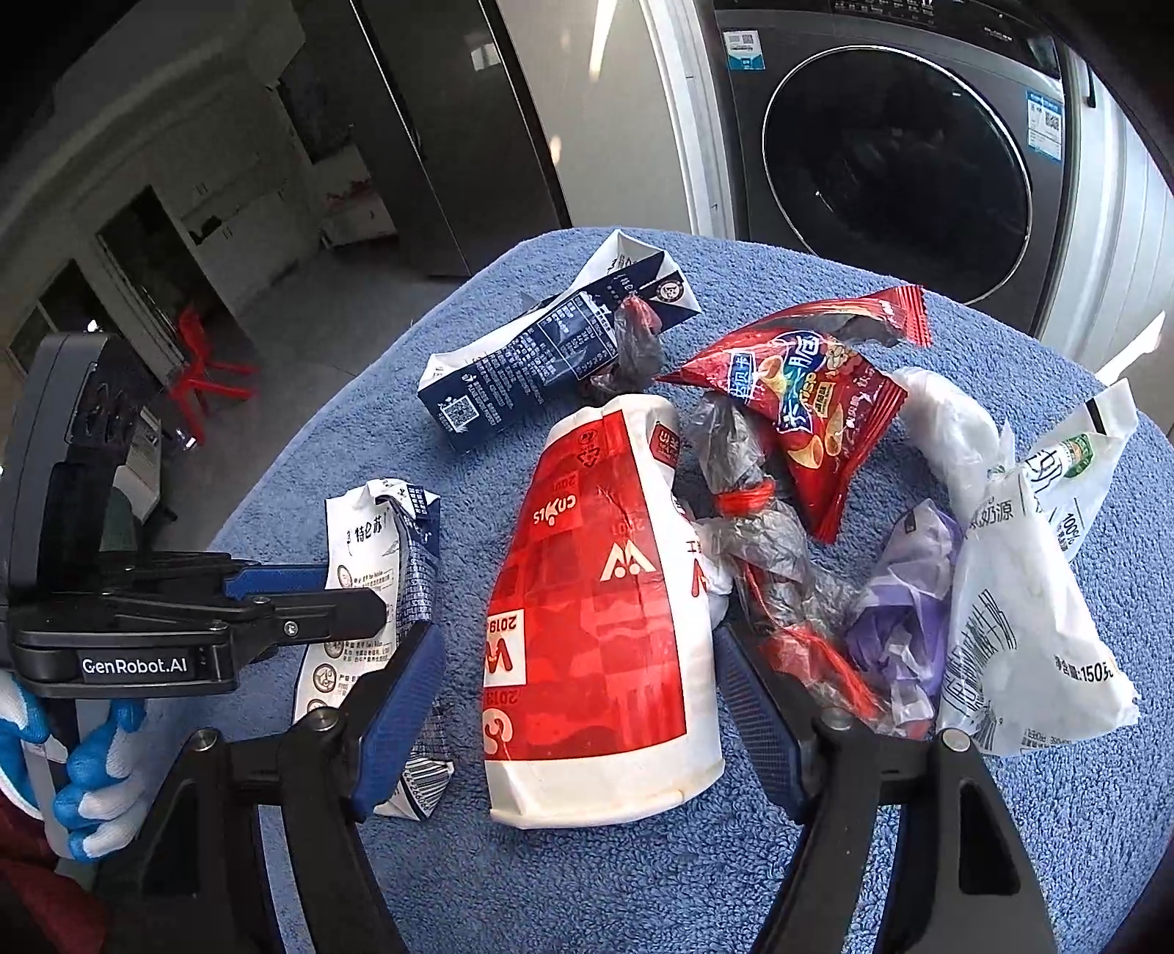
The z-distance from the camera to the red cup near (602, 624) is 109 mm.
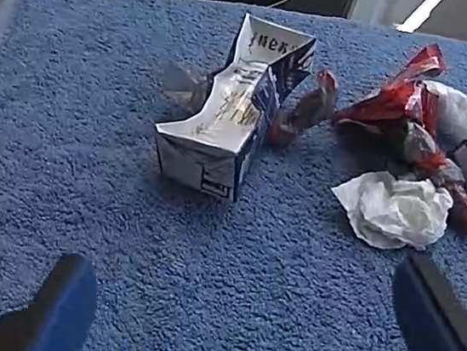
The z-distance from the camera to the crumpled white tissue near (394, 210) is 299 mm.
